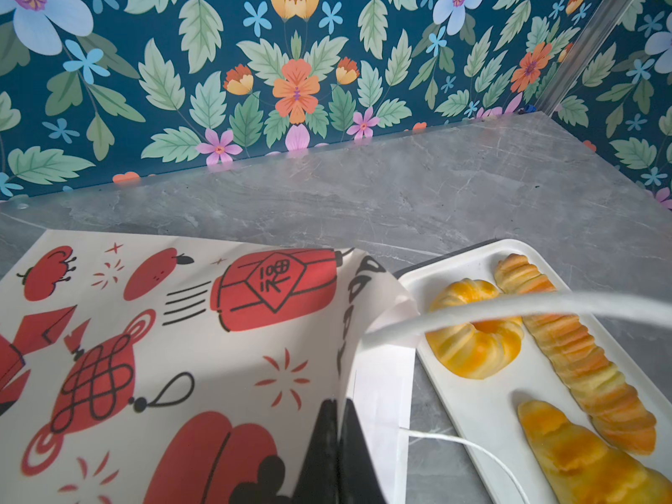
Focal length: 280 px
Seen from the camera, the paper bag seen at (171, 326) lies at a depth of 18.7 cm.
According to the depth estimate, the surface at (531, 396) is 27.6 cm from the camera.
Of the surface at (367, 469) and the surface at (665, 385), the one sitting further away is the surface at (665, 385).
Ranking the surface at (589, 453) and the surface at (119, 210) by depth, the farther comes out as the surface at (119, 210).
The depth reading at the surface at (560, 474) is 21.2 cm.
